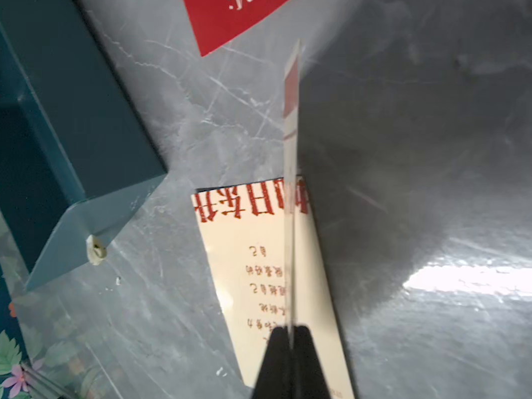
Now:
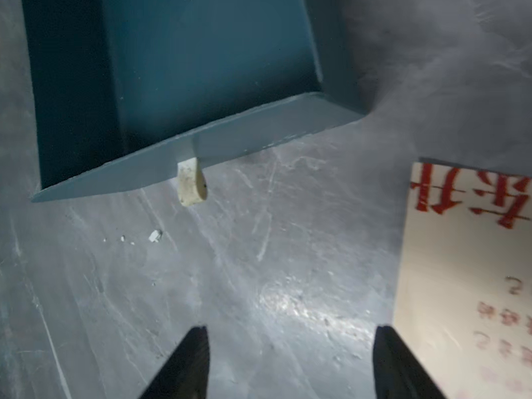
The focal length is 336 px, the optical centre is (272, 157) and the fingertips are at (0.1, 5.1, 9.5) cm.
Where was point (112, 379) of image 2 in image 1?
[135, 379]
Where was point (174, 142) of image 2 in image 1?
[63, 227]
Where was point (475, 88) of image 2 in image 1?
[200, 139]
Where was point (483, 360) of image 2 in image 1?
[258, 299]
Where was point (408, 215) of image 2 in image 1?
[200, 227]
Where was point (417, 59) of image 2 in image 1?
[174, 130]
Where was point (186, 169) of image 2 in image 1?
[90, 243]
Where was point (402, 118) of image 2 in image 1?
[182, 168]
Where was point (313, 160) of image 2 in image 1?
[160, 207]
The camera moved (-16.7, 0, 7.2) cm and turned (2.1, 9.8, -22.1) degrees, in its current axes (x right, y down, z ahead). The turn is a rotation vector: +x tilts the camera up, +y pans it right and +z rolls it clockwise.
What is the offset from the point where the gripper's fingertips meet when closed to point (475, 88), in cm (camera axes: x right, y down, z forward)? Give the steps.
In image 1: (200, 139)
Lens distortion: small
With the camera's turn undone = (200, 139) rotated by (-2.1, -9.8, 22.1) degrees = (149, 112)
Parallax in x = 149 - 475 = -326 px
Pixels from centre = 149 - 272 = -123 px
Depth = (focal length · move right - pixels from centre · move ahead) / parallax = (336 · (-16.7) - (-123) · 7.2) / (-326) = (-5611.2 - (-885.6)) / (-326) = -4725.6 / (-326) = 14.5 cm
Right of the camera ≈ 8.8 cm
Down from the camera ≈ -2.8 cm
From the fingertips = (right, down, depth) - fingertips = (8.8, -2.8, 14.5) - (0.1, 5.1, 9.5) = (8.7, -7.9, 5.0) cm
Between the fingers? no
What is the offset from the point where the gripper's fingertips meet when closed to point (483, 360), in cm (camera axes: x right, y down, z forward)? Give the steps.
In image 1: (258, 299)
Lens distortion: small
With the camera's turn undone = (258, 299) rotated by (-2.1, -9.8, 22.1) degrees = (142, 291)
Parallax in x = 142 - 483 = -341 px
Pixels from centre = 142 - 272 = -130 px
Depth = (focal length · move right - pixels from centre · move ahead) / parallax = (336 · (-16.7) - (-130) · 7.2) / (-341) = (-5611.2 - (-936)) / (-341) = -4675.2 / (-341) = 13.7 cm
Right of the camera ≈ 8.6 cm
Down from the camera ≈ 7.8 cm
From the fingertips = (right, down, depth) - fingertips = (8.6, 7.8, 13.7) - (0.1, 5.1, 9.5) = (8.5, 2.7, 4.2) cm
Between the fingers? no
